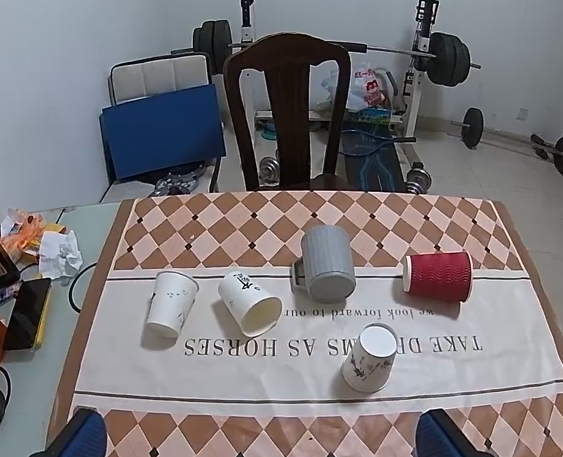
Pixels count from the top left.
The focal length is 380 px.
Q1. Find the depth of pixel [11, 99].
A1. The distance from the camera to pixel [11, 99] is 75.2 centimeters.

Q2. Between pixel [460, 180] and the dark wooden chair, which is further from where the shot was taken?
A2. Between the dark wooden chair and pixel [460, 180], the greater distance from the camera belongs to pixel [460, 180].

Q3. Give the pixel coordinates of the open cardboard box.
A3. I'd need a view that shows the open cardboard box, and this one doesn't.

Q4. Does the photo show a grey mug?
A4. yes

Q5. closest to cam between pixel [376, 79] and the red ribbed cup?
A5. Measured from the camera, the closer of pixel [376, 79] and the red ribbed cup is the red ribbed cup.

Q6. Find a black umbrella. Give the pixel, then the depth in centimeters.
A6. This photo doesn't show any black umbrella.

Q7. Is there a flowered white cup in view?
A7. yes

